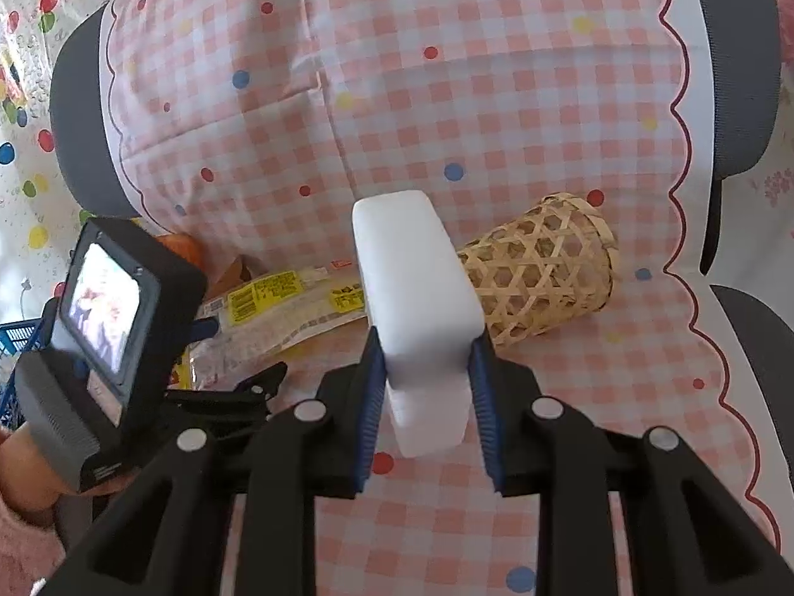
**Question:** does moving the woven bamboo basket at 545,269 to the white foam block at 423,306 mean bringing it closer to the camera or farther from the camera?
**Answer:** closer

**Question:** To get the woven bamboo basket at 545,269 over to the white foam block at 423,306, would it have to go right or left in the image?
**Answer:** left

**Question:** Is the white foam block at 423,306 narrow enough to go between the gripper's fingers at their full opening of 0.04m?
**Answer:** yes

